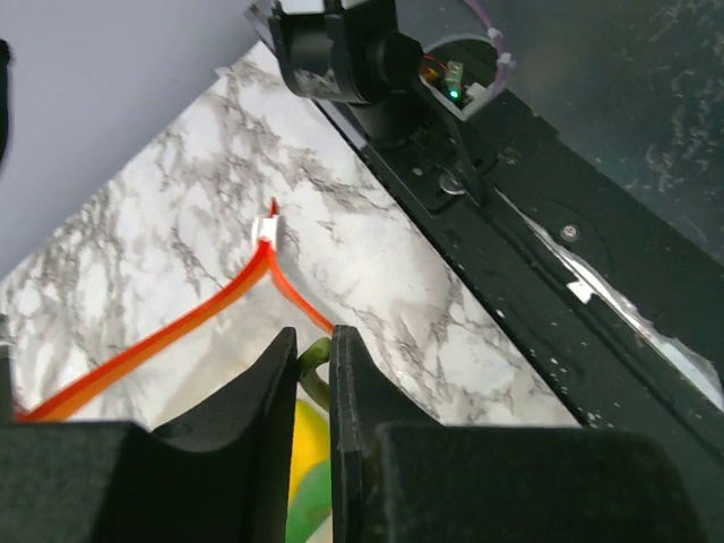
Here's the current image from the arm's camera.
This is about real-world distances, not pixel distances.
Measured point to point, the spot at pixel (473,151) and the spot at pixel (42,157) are 53 centimetres apart.
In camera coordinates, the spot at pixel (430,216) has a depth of 40 centimetres.
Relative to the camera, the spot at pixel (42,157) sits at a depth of 59 centimetres.
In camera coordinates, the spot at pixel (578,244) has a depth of 35 centimetres.
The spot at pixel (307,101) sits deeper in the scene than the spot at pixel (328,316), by 11 centimetres.
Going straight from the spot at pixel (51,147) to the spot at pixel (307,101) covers 34 centimetres.
